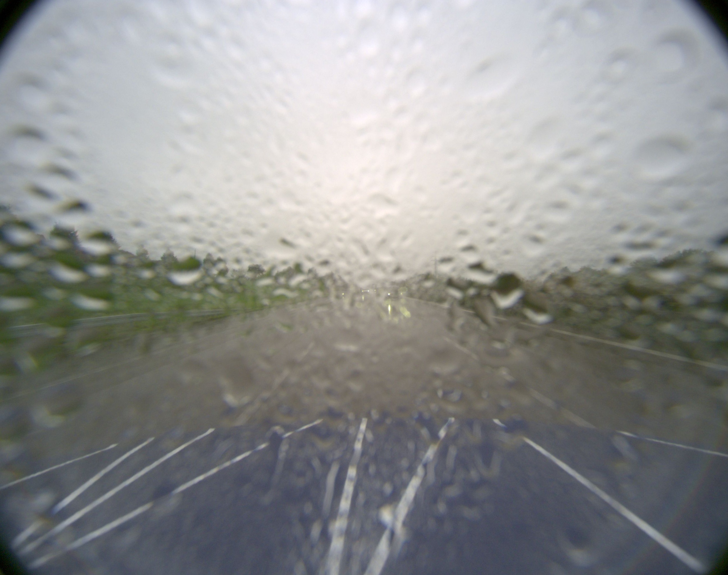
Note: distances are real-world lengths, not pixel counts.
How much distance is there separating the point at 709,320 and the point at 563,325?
340cm

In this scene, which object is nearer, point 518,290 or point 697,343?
point 697,343

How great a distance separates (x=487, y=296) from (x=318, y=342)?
40.0 feet

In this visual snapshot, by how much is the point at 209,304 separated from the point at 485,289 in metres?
22.5

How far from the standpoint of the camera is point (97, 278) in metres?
30.7

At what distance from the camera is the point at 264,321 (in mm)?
13554

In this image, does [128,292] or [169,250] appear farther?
[169,250]

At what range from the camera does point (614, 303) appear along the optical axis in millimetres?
7668

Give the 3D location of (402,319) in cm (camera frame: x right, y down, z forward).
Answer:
(185, 142, 1263)

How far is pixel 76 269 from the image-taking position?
2976 centimetres

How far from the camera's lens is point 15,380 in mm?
5109

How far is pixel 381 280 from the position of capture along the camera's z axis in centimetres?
311

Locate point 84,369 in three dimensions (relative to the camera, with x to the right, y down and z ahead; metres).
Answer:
(-6.32, 1.78, 5.74)

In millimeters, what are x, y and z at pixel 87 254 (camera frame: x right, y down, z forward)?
(-57329, -7411, 52693)

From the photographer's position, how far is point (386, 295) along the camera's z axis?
3445 centimetres

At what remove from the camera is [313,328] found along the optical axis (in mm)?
10841

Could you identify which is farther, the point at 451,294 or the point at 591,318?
the point at 451,294

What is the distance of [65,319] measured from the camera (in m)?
12.0

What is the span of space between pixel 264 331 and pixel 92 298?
79.8 feet

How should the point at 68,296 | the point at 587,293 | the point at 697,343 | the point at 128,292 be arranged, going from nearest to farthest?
the point at 697,343 → the point at 587,293 → the point at 68,296 → the point at 128,292

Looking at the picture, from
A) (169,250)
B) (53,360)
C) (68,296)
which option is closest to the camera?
(53,360)

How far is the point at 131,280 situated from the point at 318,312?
3340 centimetres

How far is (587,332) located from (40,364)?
14976mm
